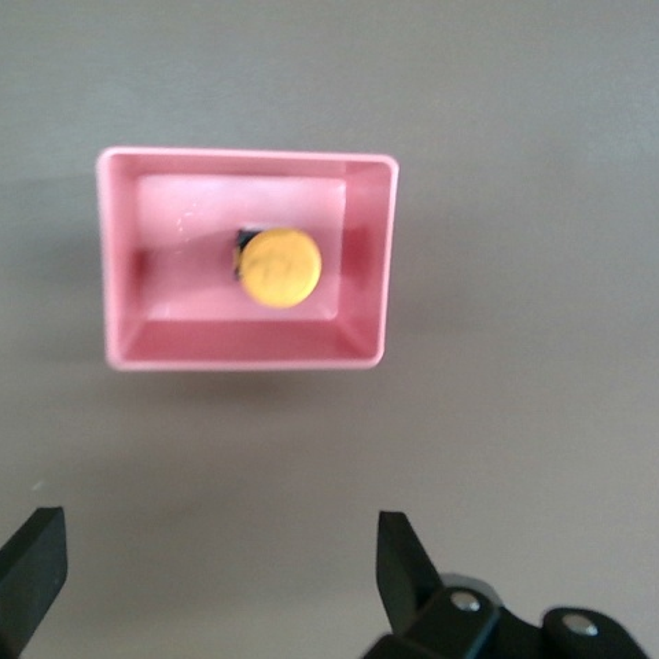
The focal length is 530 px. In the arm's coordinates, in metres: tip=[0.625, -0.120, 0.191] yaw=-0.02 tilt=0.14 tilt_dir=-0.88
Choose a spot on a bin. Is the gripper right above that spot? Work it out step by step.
Bin: pixel (231, 346)
Spot straight below the gripper: (215, 357)
Gap right in the picture ~ 0.010 m
Gap up in the picture ~ 0.019 m
Picture right, in the arm's axes = (cos(yaw), sin(yaw)) = (cos(-0.02), sin(-0.02)) = (1.000, -0.020)
Picture up, in the arm's axes = (-sin(yaw), cos(yaw)) = (0.020, 1.000)
Move = gap right * picture right + gap up * picture up = 0.010 * (1.000, -0.020) + 0.019 * (0.020, 1.000) = (0.010, 0.019) m
Target = tip + move = (0.625, -0.120) + (0.010, 0.019) = (0.635, -0.101) m
Distance to move = sqrt(0.010**2 + 0.019**2) = 0.021 m
Lined up (within 0.02 m)? 0.021 >= 0.02, so no
